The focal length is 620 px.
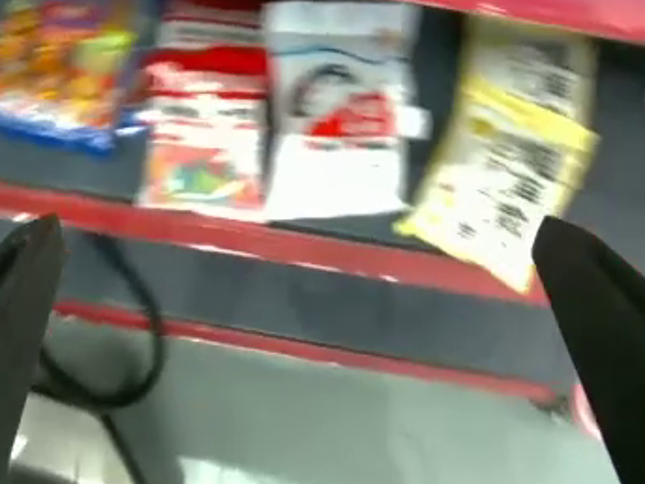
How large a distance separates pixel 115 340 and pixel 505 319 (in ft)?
2.177

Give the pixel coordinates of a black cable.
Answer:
(158, 349)

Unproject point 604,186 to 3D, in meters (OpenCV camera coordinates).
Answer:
(0.294, -0.057, 0.688)

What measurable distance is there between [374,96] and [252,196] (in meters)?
0.155

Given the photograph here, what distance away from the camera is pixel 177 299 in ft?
3.216

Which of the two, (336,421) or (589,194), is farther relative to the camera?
(336,421)

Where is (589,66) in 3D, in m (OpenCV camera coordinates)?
(0.291, -0.193, 0.720)

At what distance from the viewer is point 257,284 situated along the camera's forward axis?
1.004 metres

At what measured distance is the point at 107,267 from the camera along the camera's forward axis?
0.975m

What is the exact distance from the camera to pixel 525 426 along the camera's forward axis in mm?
1118

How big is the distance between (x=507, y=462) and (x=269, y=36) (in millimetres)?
839

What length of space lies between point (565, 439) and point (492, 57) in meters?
0.740

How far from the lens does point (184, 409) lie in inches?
40.94

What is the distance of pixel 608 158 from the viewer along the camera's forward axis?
2.286ft

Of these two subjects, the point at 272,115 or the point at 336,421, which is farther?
the point at 336,421

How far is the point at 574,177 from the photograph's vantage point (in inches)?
26.92

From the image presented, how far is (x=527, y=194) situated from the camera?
0.639m
